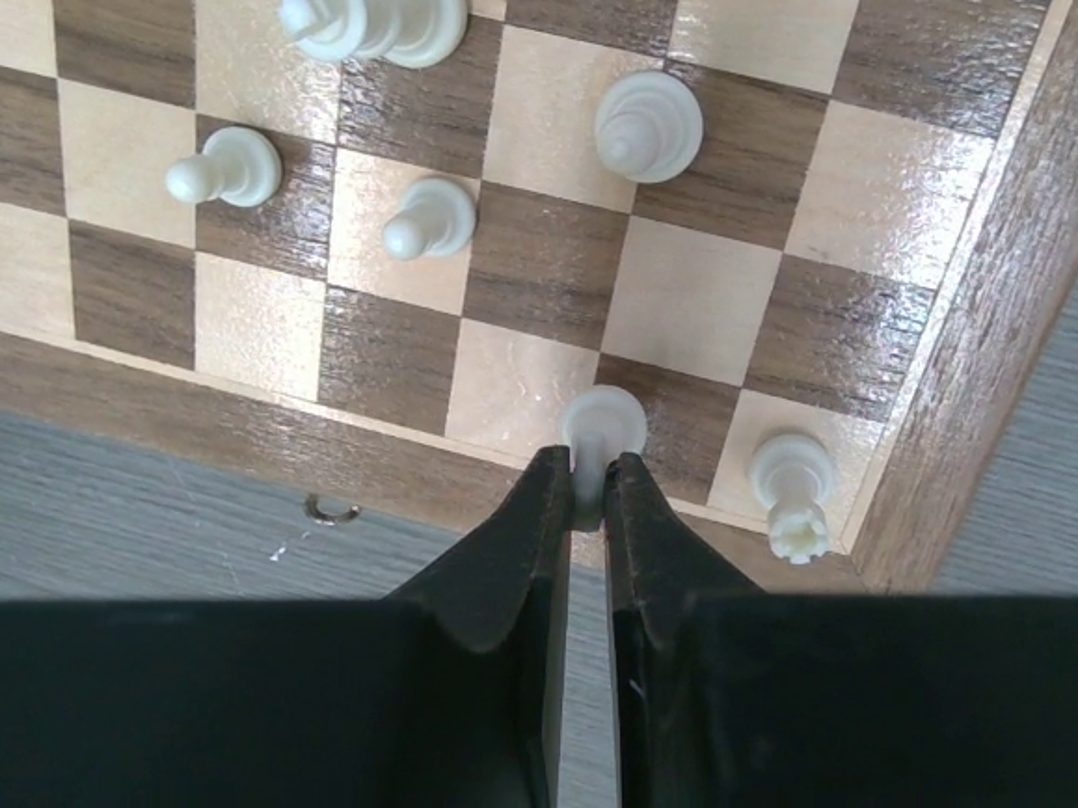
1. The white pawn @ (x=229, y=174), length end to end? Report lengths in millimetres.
22mm.
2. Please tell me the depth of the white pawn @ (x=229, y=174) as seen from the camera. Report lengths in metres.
0.16m.
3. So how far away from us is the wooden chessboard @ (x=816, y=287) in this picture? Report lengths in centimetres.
16cm.
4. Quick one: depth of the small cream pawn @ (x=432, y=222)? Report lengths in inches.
6in.
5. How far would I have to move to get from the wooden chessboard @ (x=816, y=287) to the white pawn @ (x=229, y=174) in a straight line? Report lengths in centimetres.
12cm.
